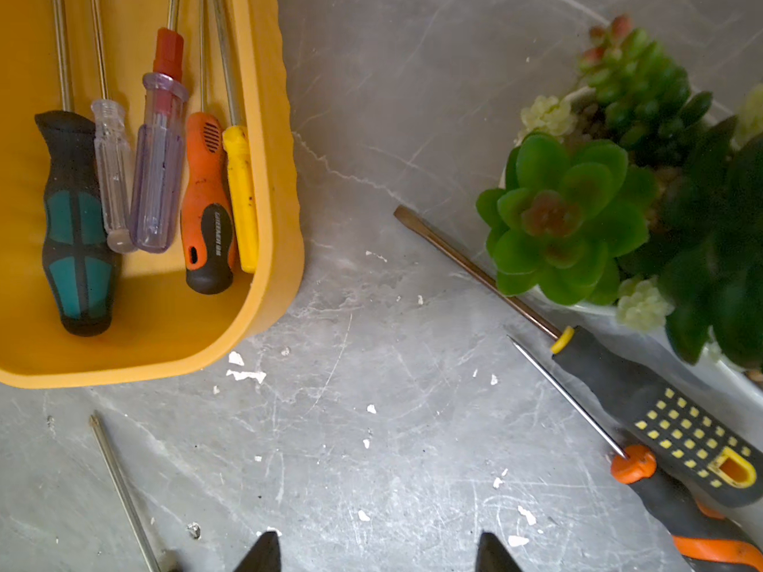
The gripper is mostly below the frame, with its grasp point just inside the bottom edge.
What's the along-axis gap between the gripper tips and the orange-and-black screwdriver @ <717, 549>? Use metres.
0.046 m

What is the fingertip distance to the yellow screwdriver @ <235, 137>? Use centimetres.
19.0 cm

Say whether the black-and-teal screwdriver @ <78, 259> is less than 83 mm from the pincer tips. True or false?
False

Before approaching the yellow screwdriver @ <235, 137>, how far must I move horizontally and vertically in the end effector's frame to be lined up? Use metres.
Left by 0.068 m, up by 0.082 m

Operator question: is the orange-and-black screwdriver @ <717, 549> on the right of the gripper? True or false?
True

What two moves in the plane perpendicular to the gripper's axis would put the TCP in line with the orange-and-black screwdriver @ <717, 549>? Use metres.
Right by 0.149 m, down by 0.062 m

